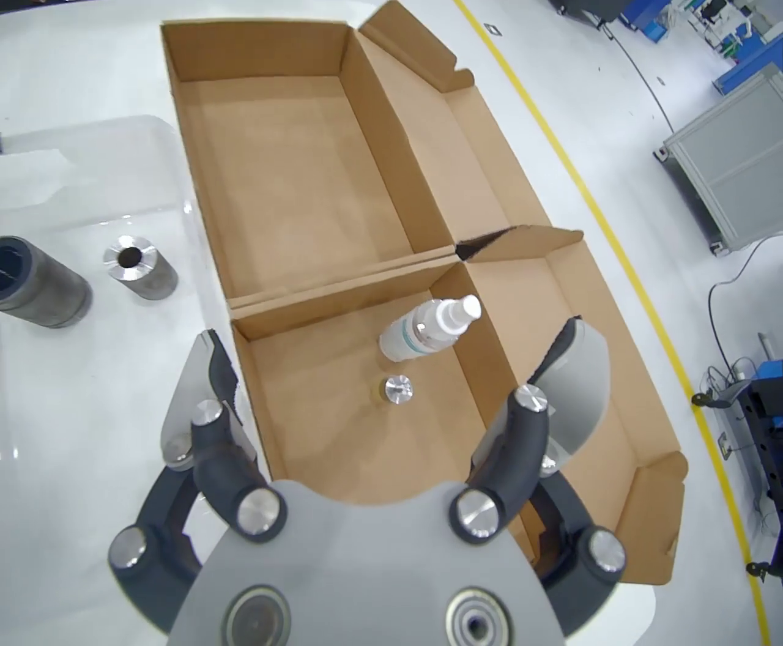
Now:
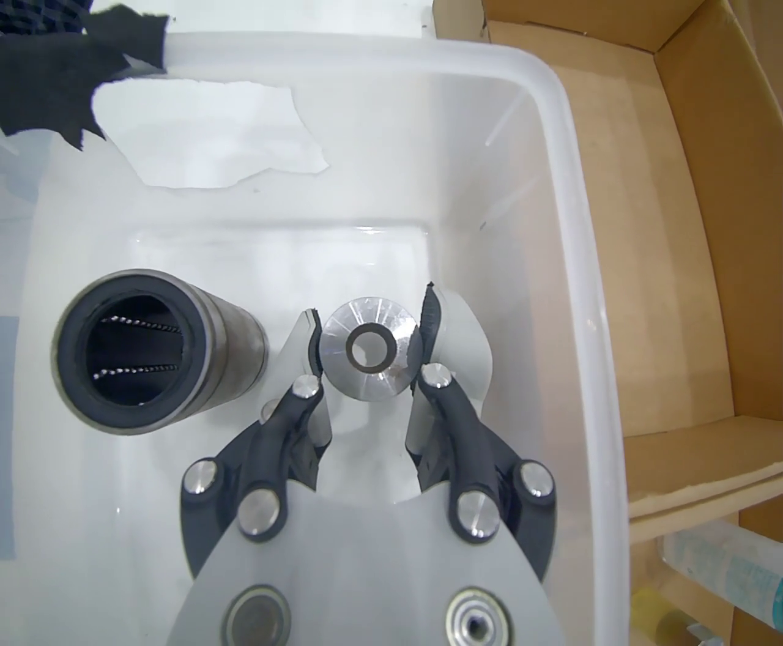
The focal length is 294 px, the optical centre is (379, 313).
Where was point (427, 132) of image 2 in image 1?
[134, 150]
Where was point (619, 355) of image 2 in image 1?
[327, 250]
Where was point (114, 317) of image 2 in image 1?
out of view
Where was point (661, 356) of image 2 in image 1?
[357, 246]
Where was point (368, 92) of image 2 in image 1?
[91, 140]
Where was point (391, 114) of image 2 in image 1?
[109, 146]
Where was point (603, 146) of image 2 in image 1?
[301, 139]
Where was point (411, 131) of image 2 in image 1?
[126, 151]
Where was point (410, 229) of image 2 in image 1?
[176, 208]
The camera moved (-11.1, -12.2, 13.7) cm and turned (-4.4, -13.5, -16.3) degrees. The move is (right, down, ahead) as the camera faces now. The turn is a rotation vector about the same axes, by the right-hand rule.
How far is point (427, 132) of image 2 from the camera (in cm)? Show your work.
Same point in image 1: (134, 150)
Lens distortion: too large to triangulate
Estimated depth ≈ 10.7 cm
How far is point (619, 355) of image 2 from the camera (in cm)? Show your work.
Same point in image 1: (327, 250)
Lens distortion: too large to triangulate
Estimated depth ≈ 17.7 cm
